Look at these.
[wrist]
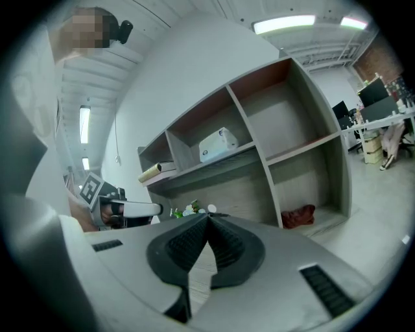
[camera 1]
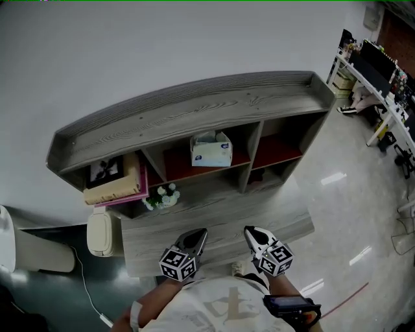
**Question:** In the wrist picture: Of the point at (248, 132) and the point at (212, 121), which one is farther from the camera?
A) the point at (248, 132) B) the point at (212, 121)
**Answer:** B

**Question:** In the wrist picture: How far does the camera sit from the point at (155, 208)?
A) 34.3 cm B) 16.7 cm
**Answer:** B

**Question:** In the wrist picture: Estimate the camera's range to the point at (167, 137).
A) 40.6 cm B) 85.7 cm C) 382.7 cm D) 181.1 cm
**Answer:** A

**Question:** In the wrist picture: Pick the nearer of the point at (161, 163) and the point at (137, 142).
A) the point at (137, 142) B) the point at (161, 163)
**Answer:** B

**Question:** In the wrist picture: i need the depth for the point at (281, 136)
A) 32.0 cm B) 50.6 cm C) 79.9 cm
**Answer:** A

